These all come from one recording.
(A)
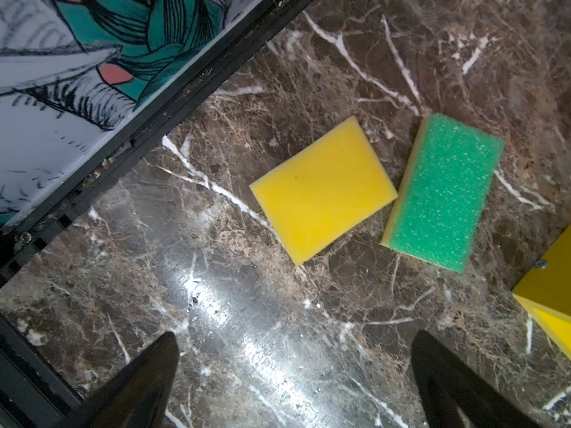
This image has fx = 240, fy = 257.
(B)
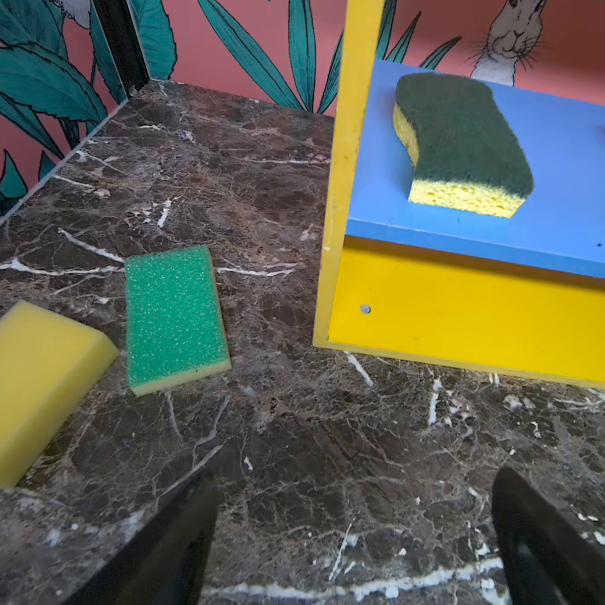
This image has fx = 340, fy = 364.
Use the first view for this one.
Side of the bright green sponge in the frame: right.
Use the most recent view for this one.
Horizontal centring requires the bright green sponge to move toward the right.
